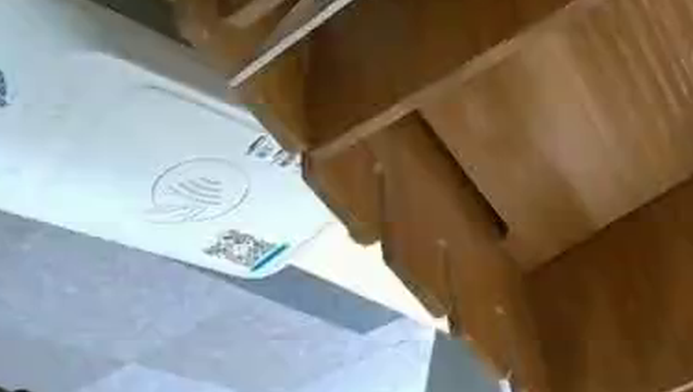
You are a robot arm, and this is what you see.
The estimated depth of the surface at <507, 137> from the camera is 21 centimeters.
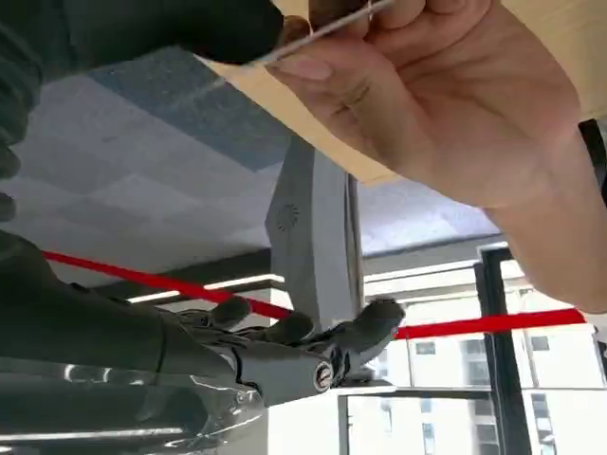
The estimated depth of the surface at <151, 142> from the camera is 188 centimeters.
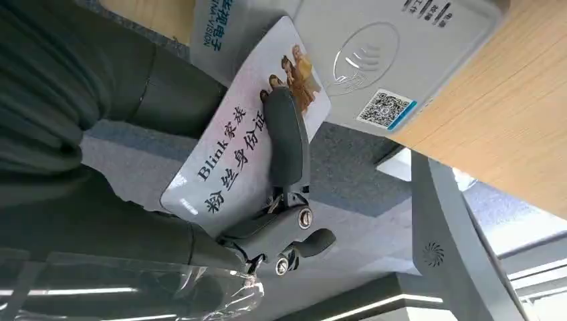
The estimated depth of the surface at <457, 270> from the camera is 103 centimeters.
